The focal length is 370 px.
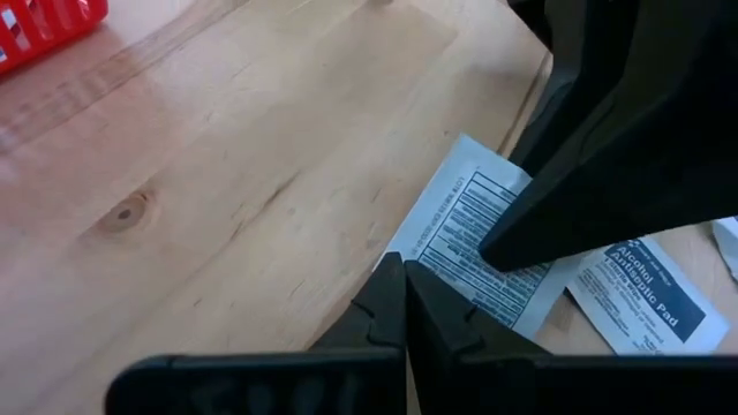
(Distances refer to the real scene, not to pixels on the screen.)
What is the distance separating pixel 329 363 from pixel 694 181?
2.96 inches

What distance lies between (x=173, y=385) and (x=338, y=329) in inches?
1.33

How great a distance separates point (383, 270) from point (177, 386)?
0.066 metres

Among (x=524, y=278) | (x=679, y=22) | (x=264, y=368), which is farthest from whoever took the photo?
(x=524, y=278)

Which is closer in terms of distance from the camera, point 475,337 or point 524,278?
point 475,337

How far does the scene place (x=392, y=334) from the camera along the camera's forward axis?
6.4 cm

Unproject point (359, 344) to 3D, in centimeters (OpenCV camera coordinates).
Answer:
(-0.2, 2.2, 6.1)

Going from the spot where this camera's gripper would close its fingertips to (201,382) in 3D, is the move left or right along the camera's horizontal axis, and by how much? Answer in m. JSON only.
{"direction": "left", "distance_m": 0.027}

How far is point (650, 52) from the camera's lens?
0.207 ft

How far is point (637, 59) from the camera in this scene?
0.217 ft

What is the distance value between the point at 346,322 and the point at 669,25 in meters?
0.074

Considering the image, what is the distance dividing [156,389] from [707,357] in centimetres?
5.4

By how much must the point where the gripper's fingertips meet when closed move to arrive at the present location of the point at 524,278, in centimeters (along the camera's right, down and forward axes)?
(3.8, 0.2, 0.8)

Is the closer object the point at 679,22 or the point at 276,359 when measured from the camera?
the point at 276,359

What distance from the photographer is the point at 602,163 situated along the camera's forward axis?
0.239 ft

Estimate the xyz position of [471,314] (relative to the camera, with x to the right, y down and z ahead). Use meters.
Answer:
(0.019, 0.020, 0.072)

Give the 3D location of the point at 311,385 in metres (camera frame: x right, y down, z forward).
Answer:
(-0.006, 0.017, 0.036)

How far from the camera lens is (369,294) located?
0.082m

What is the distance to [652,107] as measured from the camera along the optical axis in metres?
0.064

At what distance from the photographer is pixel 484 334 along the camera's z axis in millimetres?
64

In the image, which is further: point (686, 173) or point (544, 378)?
point (686, 173)

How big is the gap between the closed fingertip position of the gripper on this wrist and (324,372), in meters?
0.076

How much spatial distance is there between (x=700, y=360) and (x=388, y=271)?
0.218 ft

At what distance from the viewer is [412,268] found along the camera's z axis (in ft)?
0.327

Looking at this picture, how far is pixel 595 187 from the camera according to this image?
0.253 ft

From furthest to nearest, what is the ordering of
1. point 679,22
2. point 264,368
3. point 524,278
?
point 524,278 → point 679,22 → point 264,368
